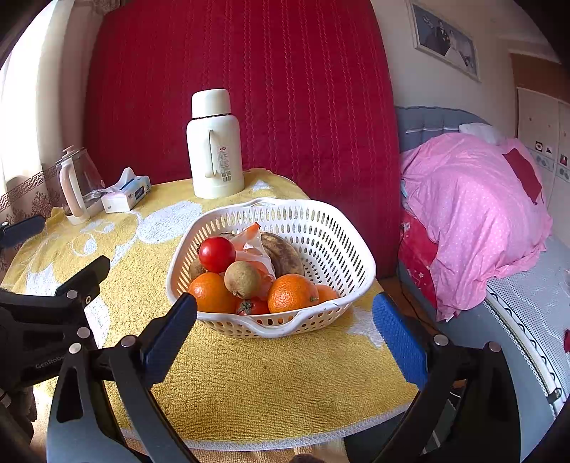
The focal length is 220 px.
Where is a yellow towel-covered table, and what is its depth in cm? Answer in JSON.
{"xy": [249, 378], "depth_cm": 14.5}
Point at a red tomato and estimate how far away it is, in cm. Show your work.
Pixel: (216, 254)
Endpoints: (203, 266), (229, 240)
Apparent span = sqrt((229 - 203)^2 + (266 - 240)^2) = 37 px
Physical span ≈ 2.9 cm
Depth = focal length * physical span / apparent span = 220 * 2.9 / 37 = 17.2 cm
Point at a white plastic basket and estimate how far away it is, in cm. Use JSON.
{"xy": [331, 228], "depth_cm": 24.2}
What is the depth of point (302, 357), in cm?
16.4
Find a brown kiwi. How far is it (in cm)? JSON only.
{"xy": [242, 279], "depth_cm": 14.4}
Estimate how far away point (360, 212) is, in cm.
108.3
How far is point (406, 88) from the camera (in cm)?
110.3
